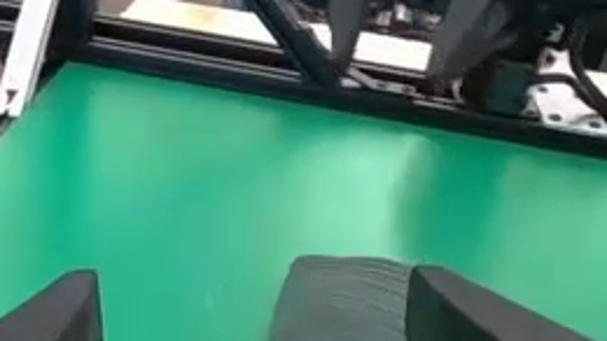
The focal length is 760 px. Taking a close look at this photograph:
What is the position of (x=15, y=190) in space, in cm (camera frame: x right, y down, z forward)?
(-18.7, 1.3, 46.7)

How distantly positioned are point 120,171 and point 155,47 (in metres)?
0.17

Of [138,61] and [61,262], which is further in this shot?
[138,61]

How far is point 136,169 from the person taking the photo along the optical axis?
511 mm

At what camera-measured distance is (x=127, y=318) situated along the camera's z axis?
15.39 inches

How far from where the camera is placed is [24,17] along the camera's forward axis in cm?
56.2

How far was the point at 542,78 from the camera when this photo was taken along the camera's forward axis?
0.64 m

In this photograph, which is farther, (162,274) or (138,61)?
(138,61)

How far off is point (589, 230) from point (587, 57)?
0.617ft

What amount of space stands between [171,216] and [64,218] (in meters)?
0.07

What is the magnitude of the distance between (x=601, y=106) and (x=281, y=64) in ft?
0.85

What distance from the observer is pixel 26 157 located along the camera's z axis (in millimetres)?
500

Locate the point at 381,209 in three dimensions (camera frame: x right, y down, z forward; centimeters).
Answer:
(5.0, 2.6, 52.7)

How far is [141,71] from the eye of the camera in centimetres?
63.4

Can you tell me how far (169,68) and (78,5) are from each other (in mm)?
92

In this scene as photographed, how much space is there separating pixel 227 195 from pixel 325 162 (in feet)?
0.30

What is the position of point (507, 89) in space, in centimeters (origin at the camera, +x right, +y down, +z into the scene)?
(15.6, -6.3, 62.9)

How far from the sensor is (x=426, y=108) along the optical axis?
63.6cm

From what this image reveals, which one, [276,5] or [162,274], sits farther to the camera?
[276,5]

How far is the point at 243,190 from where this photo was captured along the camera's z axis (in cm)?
51.5

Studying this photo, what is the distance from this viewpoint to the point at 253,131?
22.97 inches
